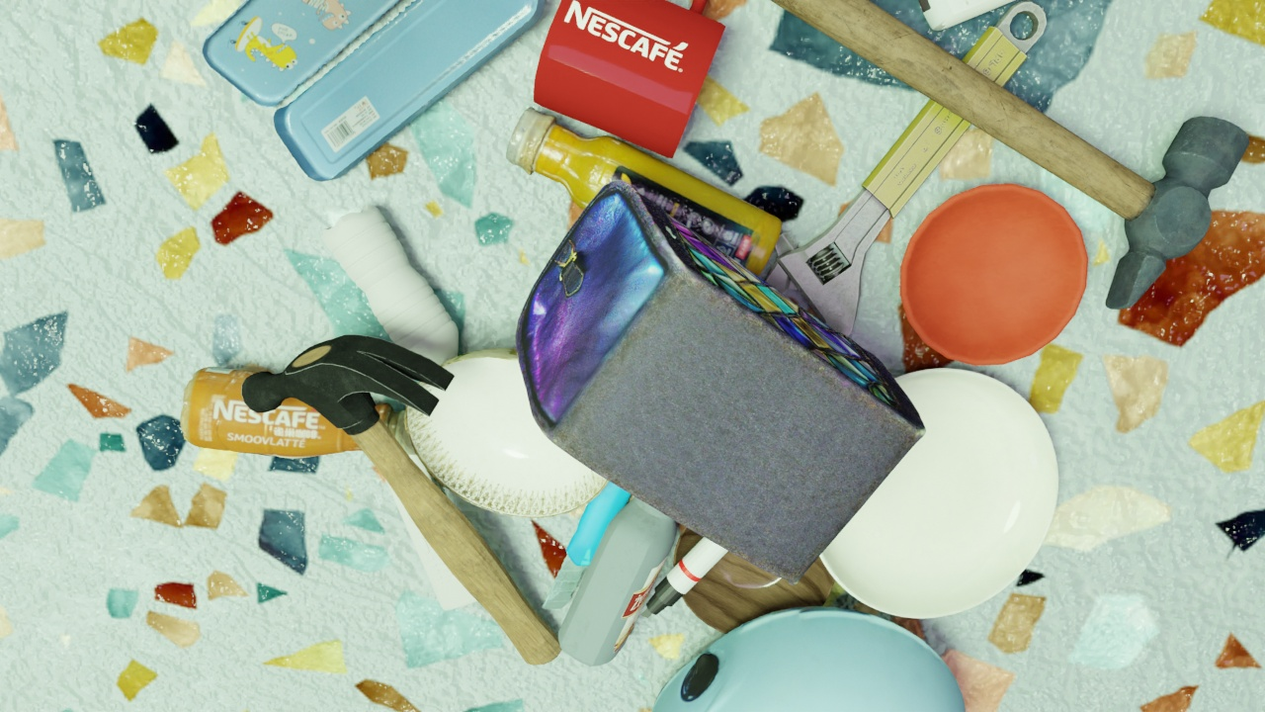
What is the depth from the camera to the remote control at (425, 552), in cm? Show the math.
Edges: (409, 453), (465, 605)
Physical span across the view ≈ 12.6 cm
Span in pixels = √((465 − 409)² + (605 − 453)²) = 162 px
Focal length ≈ 910 px
Distance from the camera = focal length × physical span / span in pixels = 910 × 12.6 / 162 = 70.8 cm
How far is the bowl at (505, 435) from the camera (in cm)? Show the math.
Edges: (450, 360), (561, 514)
Physical span across the view ≈ 13.3 cm
Span in pixels = √((561 − 450)² + (514 − 360)²) = 190 px
Distance from the camera = focal length × physical span / span in pixels = 910 × 13.3 / 190 = 63.7 cm
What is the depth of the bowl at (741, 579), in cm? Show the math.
Edges: (673, 559), (828, 596)
Physical span across the view ≈ 12.0 cm
Span in pixels = √((828 − 673)² + (596 − 559)²) = 159 px
Distance from the camera = focal length × physical span / span in pixels = 910 × 12.0 / 159 = 68.7 cm
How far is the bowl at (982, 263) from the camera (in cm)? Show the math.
Edges: (900, 274), (1087, 274)
Physical span across the view ≈ 12.8 cm
Span in pixels = 1087 − 900 = 187 px
Distance from the camera = focal length × physical span / span in pixels = 910 × 12.8 / 187 = 62.3 cm
